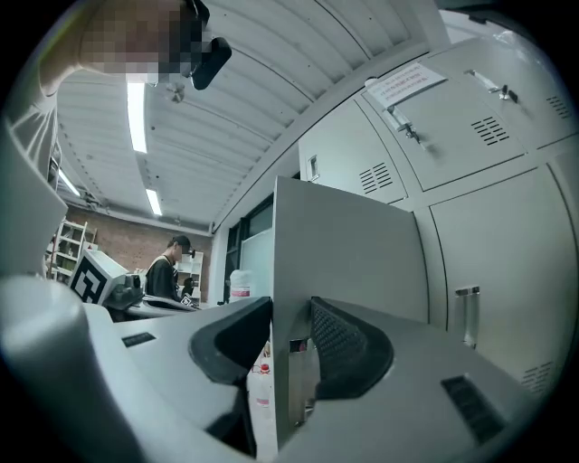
how far past the point at x=244, y=172 is the point at x=224, y=237, depth-wise
[feet] Just the number.
5.1
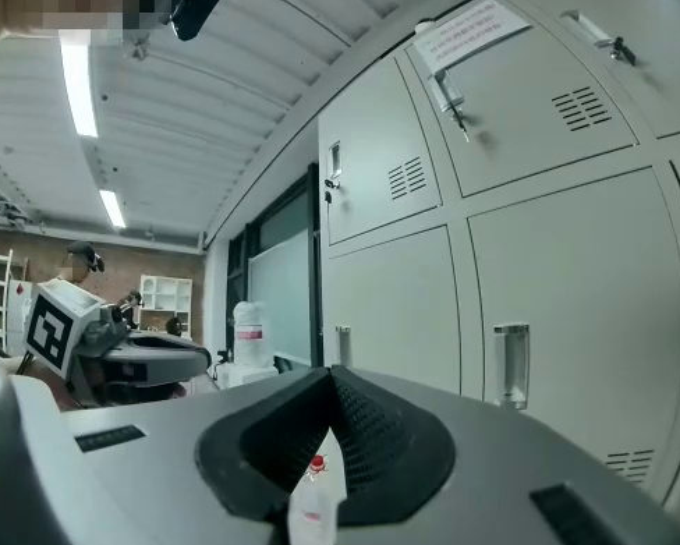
how far past the point at x=445, y=213 is the point at x=149, y=142, depth-wise
[feet] Just the number.
3.8
